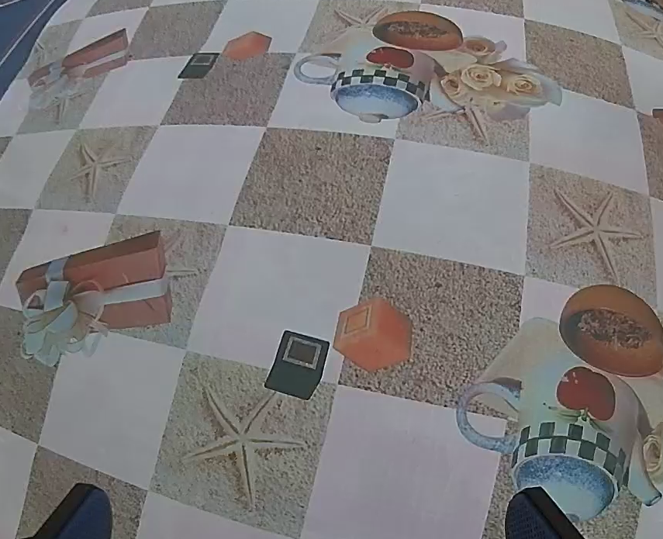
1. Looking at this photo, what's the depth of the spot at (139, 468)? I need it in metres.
0.173m
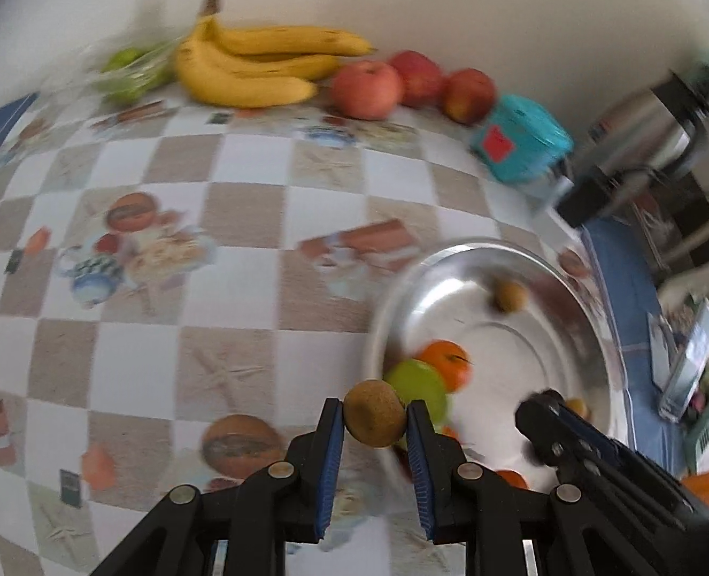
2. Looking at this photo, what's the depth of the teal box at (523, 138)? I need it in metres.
0.285m
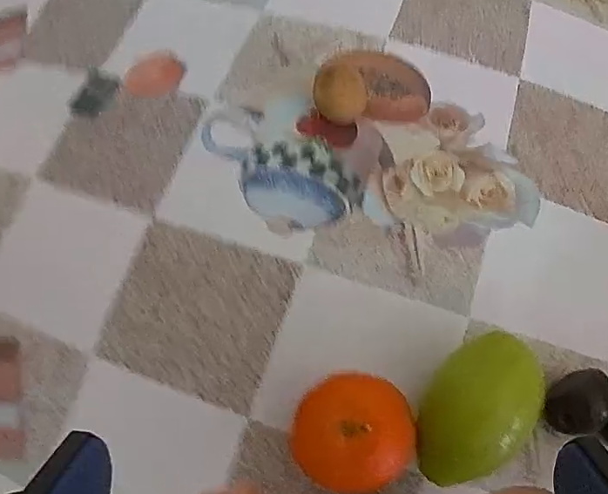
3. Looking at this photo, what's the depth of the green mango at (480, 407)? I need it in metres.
0.151m
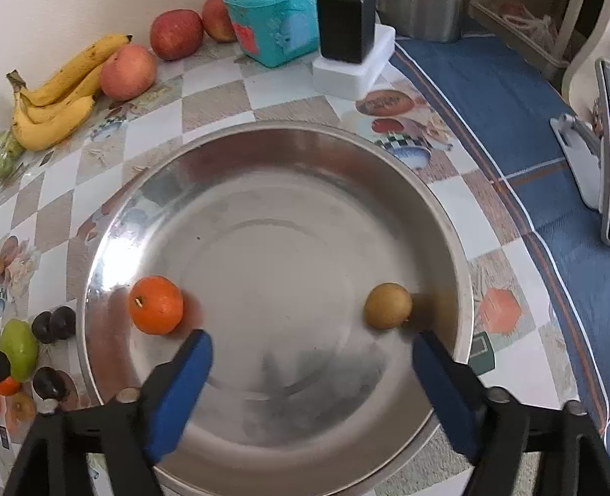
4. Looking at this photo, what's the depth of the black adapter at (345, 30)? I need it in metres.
0.193m
